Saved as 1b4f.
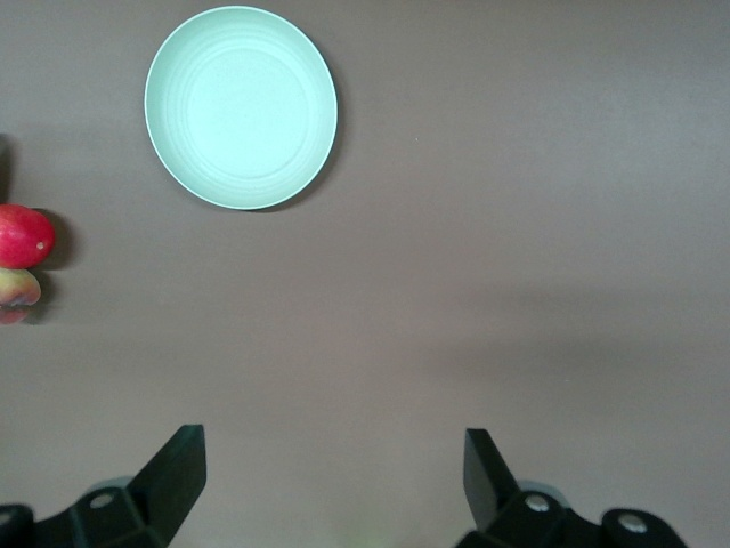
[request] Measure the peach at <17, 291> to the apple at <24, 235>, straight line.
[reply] approx 7.9 centimetres
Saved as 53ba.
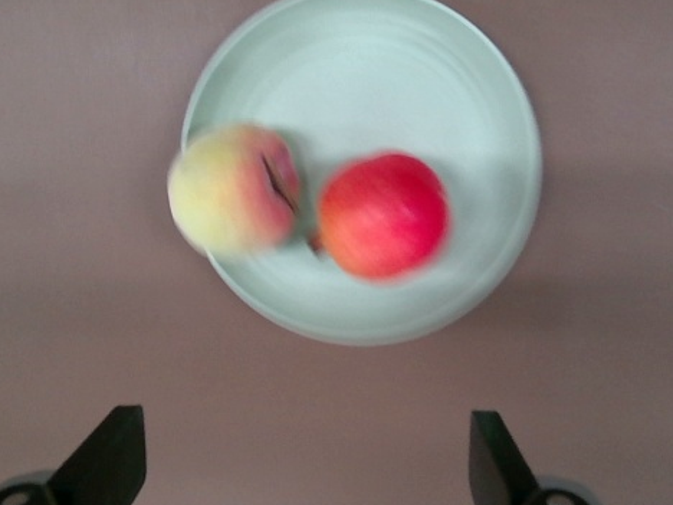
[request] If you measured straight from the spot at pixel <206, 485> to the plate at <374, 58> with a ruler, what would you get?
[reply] That's roughly 34.4 centimetres.
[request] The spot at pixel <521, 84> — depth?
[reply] About 35.2 centimetres from the camera.
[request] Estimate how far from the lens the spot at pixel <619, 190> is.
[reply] About 36.4 centimetres.
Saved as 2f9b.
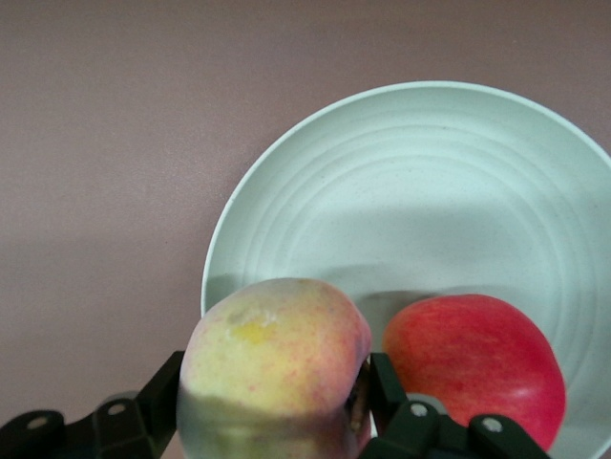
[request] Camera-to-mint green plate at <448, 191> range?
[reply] Around 20.2 centimetres.
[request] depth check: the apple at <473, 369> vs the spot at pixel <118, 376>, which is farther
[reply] The spot at pixel <118, 376> sits farther back.
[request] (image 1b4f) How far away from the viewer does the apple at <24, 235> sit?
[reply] Approximately 51.9 centimetres.
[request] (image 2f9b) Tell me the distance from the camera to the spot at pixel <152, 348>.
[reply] I'd say 22.7 centimetres.
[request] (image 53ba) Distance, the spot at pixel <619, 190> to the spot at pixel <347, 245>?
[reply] Roughly 19.1 centimetres in a straight line.
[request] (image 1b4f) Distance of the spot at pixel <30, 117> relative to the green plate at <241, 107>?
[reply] About 26.7 centimetres, straight-line.
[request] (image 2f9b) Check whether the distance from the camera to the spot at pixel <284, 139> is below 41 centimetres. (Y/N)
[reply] Y
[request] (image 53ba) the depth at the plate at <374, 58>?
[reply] 35.3 centimetres or so.
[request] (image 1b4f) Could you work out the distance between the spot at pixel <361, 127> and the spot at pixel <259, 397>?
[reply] I get 38.3 centimetres.
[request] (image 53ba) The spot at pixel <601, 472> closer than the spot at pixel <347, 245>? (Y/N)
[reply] N
